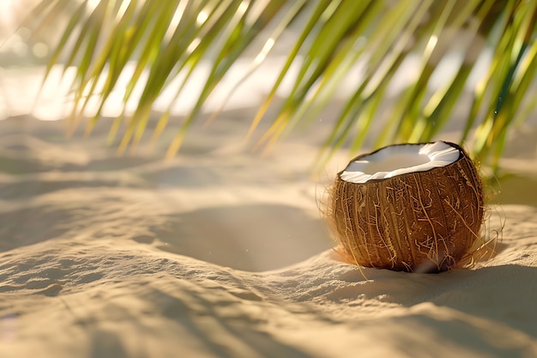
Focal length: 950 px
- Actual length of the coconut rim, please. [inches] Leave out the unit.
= 3.8
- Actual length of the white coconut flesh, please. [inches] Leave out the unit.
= 3.6
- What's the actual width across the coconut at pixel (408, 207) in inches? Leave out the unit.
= 4.5
